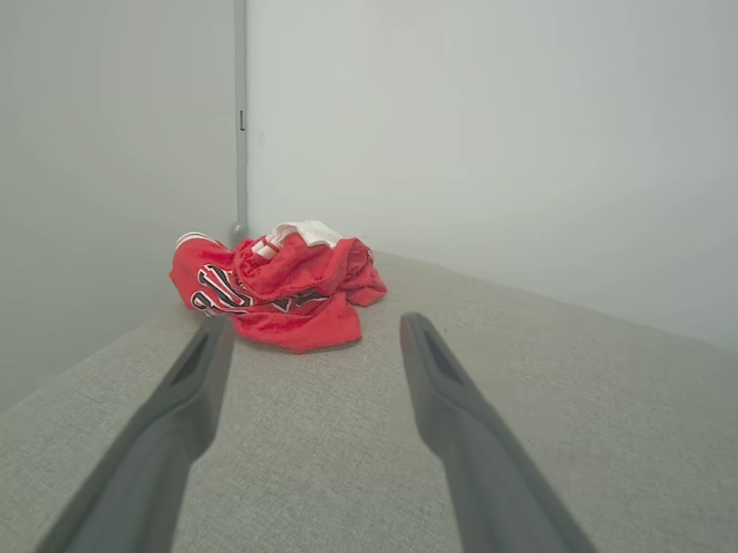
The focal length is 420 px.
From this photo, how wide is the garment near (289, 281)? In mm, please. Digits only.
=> 101
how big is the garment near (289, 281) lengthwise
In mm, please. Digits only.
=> 187
